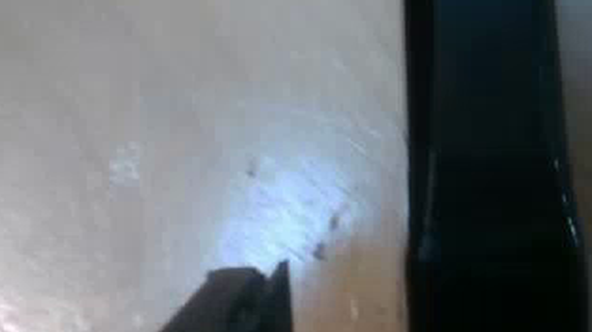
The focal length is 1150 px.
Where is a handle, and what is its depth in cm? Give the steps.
Position in the image: (485, 89)
Edges: (410, 107), (560, 100)
Size in pixels = √((560 − 410)² + (107 − 100)²) = 150 px
Actual size ≈ 2.1 cm
Distance from the camera = focal length × actual size ÷ size in pixels = 1150 × 2.1 ÷ 150 = 16.1 cm
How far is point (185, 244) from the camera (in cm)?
18.2
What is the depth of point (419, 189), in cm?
15.6
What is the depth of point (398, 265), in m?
0.18
